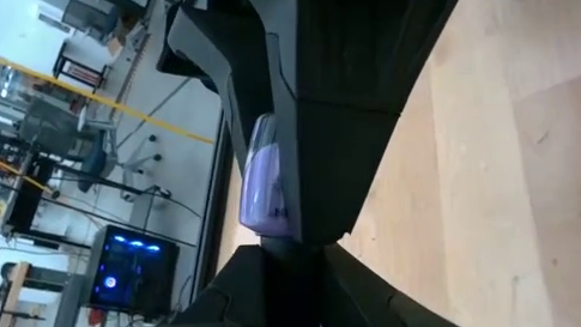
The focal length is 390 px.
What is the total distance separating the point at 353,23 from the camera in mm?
86

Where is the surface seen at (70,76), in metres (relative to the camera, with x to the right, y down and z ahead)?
(-2.889, -1.150, 4.910)

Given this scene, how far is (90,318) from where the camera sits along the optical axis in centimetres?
222.0

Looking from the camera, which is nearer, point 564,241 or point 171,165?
point 564,241

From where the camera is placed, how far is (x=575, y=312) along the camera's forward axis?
0.572 feet

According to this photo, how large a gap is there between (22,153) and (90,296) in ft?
3.456

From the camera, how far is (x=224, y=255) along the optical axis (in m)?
0.403

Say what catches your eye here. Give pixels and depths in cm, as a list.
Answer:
- dark cap [290,316]: 9.4 cm

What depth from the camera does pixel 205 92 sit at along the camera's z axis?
298.7 centimetres

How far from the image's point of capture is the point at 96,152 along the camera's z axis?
3072 mm

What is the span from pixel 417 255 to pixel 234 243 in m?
0.210

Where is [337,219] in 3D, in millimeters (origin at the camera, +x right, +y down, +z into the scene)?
(11, 13, 91)

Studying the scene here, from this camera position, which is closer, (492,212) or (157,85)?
(492,212)

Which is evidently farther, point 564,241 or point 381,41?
point 564,241

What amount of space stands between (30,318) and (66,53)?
3.950 metres

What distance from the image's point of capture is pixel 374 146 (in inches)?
3.59

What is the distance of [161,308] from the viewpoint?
2241mm

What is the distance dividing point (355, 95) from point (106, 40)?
19.375 ft
